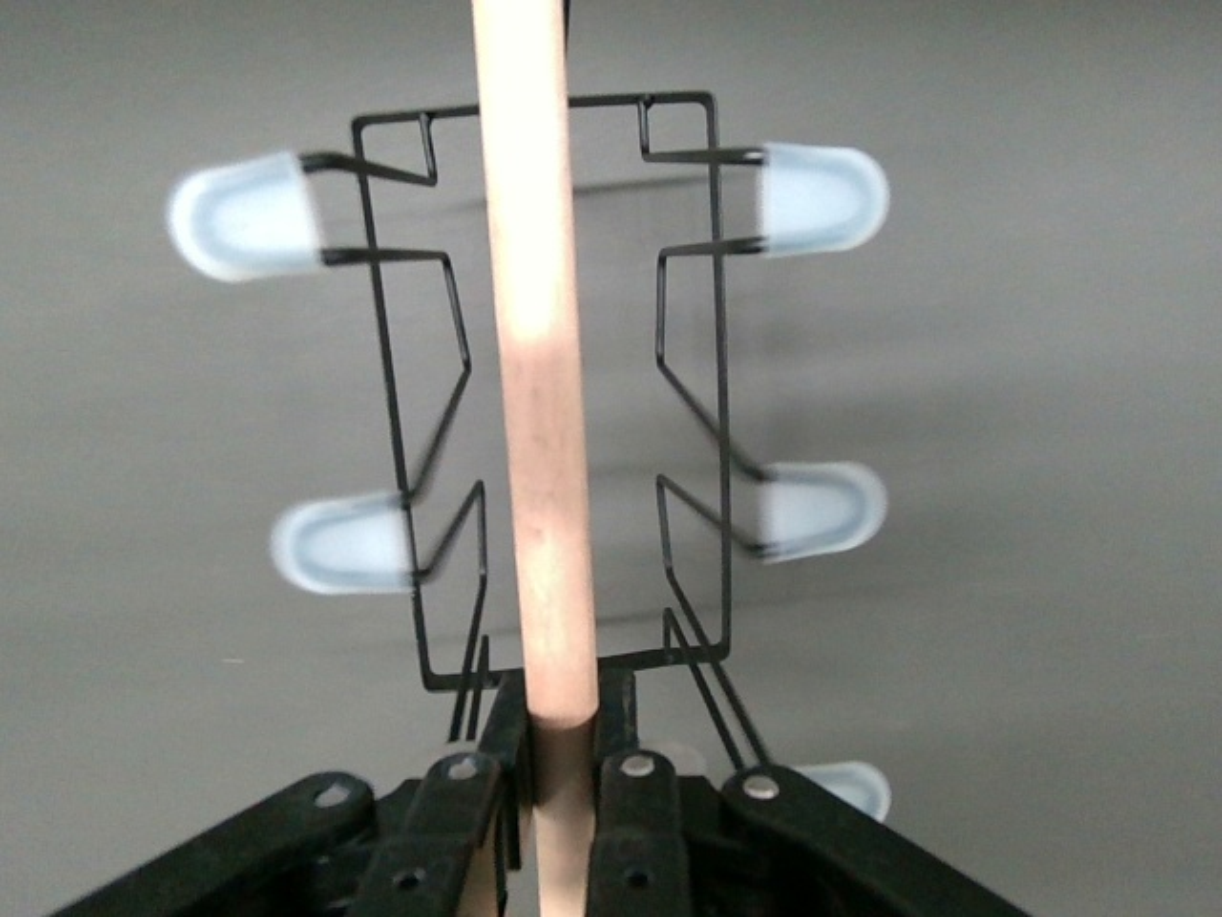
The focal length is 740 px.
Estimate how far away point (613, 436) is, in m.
0.402
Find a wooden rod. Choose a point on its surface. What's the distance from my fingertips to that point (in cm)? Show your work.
Where the fingertips would meet: pixel (570, 746), depth ≈ 16.4 cm
Wooden rod: pixel (520, 37), depth ≈ 11.2 cm
Forward = object depth − fingertip depth = 11.2 − 16.4 = -5.2 cm
Right of the fingertips ≈ -0.4 cm
Down from the fingertips ≈ -12.8 cm
Distance = √(forward² + right² + down²) = √((-5.2)² + (-0.4)² + (-12.8)²) = 13.8 cm
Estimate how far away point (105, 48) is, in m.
0.359
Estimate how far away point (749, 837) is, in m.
0.105
